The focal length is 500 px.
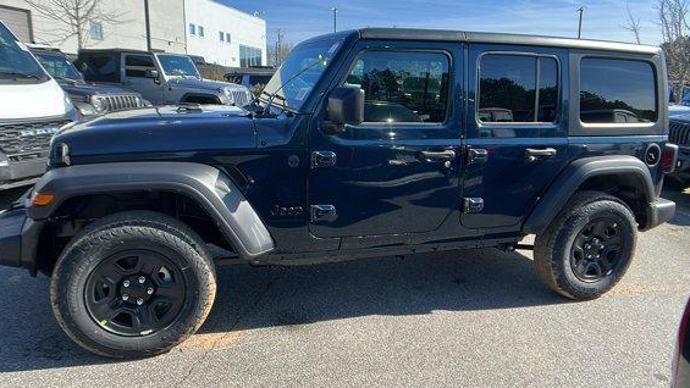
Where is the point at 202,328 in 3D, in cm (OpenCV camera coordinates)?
(-94, 88, 330)

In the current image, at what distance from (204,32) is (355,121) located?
162 feet

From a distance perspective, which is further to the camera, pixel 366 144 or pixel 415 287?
pixel 415 287

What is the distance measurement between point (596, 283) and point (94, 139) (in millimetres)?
3570

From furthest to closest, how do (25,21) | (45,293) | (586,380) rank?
1. (25,21)
2. (45,293)
3. (586,380)

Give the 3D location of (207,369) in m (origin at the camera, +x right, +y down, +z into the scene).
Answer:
(-0.78, 0.99, 2.83)

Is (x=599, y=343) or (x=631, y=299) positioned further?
(x=631, y=299)

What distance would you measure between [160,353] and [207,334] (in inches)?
13.3

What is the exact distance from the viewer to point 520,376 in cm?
282

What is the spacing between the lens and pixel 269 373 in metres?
2.79

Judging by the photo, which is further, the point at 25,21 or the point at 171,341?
the point at 25,21

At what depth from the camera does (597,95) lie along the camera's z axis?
3.62 m

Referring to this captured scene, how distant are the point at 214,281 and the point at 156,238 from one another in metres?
0.42

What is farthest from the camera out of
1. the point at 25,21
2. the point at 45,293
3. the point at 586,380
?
the point at 25,21

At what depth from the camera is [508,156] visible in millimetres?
3383

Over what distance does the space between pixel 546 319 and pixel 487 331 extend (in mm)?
503

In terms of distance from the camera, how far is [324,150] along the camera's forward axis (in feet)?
9.97

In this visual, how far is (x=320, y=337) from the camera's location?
320cm

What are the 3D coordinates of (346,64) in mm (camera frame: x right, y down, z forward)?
(8, -792, 3053)

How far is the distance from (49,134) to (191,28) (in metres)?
43.4

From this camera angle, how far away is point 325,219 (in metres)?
3.13

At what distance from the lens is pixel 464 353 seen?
304 centimetres

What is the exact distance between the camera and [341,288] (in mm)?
3926
